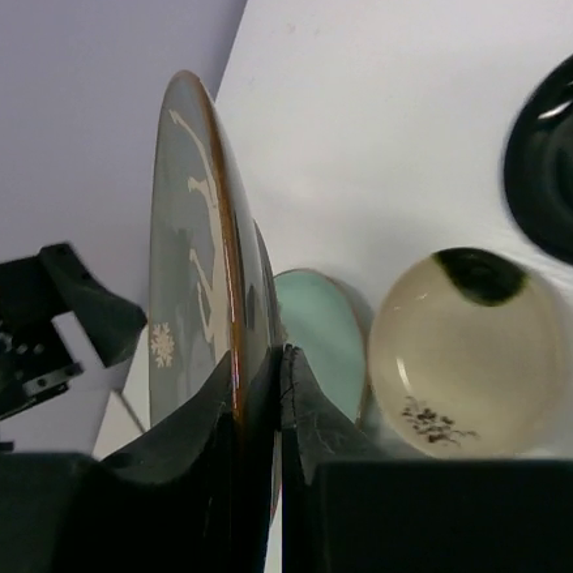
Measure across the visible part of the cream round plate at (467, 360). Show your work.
Physical size ≈ 14.8 cm
Edges: (368, 352), (565, 352)
Size in pixels = 565 − 368 = 197 px
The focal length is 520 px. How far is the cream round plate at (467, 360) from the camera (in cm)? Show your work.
Depth = focal length × physical size / size in pixels = 520 × 14.8 / 197 = 39.1 cm
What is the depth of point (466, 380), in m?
0.36
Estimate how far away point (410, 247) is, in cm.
41.5
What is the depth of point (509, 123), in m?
0.36
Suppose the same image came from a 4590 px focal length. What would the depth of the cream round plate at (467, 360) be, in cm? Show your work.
Depth = focal length × physical size / size in pixels = 4590 × 14.8 / 197 = 344.8 cm
